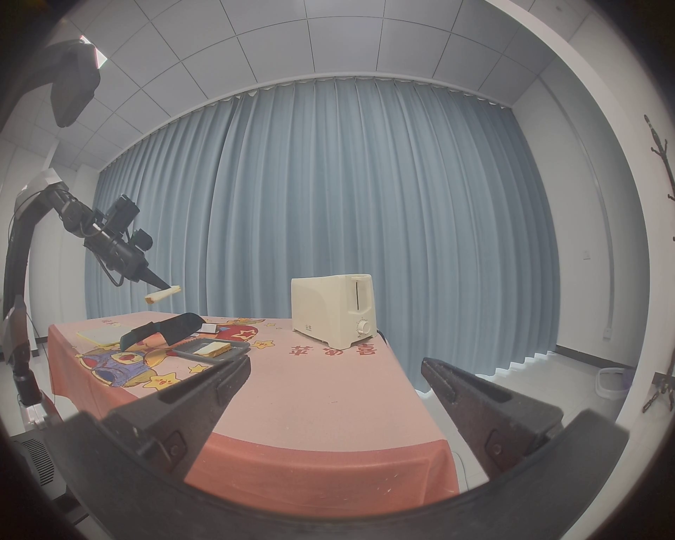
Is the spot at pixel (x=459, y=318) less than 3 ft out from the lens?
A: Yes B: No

B

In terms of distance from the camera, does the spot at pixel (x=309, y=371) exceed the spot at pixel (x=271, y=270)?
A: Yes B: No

B

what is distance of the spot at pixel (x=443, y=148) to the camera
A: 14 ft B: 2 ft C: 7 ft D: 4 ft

D

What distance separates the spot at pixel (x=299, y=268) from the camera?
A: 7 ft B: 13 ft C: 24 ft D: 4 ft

D

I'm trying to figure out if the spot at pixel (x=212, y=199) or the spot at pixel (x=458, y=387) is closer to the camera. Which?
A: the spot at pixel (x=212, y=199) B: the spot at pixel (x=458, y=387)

B

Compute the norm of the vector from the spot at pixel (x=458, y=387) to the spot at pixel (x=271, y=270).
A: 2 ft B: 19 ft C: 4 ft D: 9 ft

C

